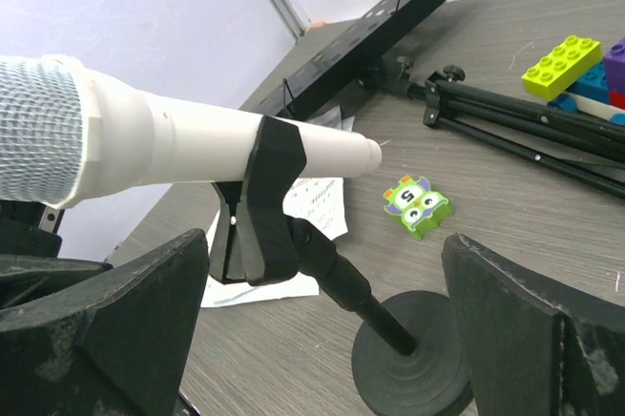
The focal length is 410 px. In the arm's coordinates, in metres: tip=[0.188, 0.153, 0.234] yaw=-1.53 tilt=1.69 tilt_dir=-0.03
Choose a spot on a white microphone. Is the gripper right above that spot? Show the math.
White microphone: pixel (52, 136)
Going straight down, the gripper lands: below the picture
Offset right in the picture ≈ -0.041 m
Offset up in the picture ≈ -0.004 m
Picture right, in the arm's axes = (cos(yaw), sin(yaw)) = (cos(-1.53), sin(-1.53)) = (0.041, -0.999)
Picture up, in the arm's axes = (-sin(yaw), cos(yaw)) = (0.999, 0.041)
Move = offset right * picture right + offset up * picture up = -0.041 * (0.041, -0.999) + (-0.004) * (0.999, 0.041) = (-0.006, 0.041) m
Target = tip + move = (0.188, 0.153) + (-0.006, 0.041) = (0.182, 0.194) m
Length of the move = sqrt((-0.006)^2 + 0.041^2) = 0.041 m
Lined up (within 0.02 m)? 0.041 >= 0.02, so no
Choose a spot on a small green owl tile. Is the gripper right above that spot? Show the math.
Small green owl tile: pixel (417, 206)
Going straight down, the gripper lands: below the picture
Offset right in the picture ≈ -0.008 m
Offset up in the picture ≈ 0.201 m
Picture right, in the arm's axes = (cos(yaw), sin(yaw)) = (cos(-1.53), sin(-1.53)) = (0.041, -0.999)
Picture up, in the arm's axes = (-sin(yaw), cos(yaw)) = (0.999, 0.041)
Move = offset right * picture right + offset up * picture up = -0.008 * (0.041, -0.999) + 0.201 * (0.999, 0.041) = (0.200, 0.016) m
Target = tip + move = (0.188, 0.153) + (0.200, 0.016) = (0.388, 0.169) m
Length of the move = sqrt(0.200^2 + 0.016^2) = 0.201 m
Lined up (within 0.02 m)? 0.201 >= 0.02, so no
